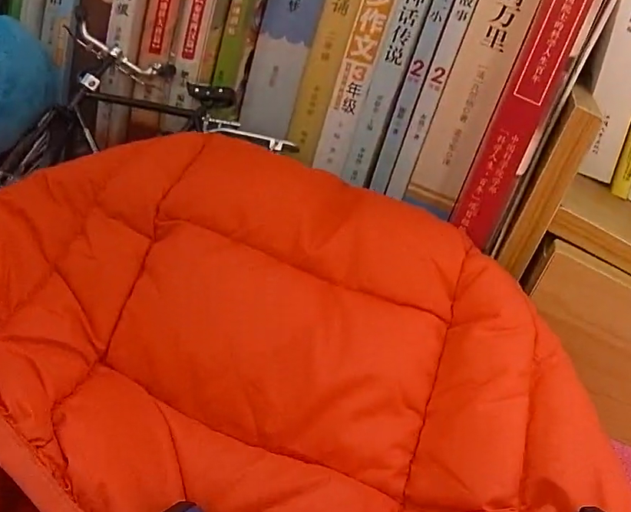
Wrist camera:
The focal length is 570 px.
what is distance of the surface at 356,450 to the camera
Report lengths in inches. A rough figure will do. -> 6 inches
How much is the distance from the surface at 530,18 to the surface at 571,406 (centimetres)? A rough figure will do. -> 15 centimetres
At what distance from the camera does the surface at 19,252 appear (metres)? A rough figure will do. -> 0.17 metres
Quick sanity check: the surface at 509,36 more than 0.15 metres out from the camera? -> yes
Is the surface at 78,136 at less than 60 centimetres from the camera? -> yes
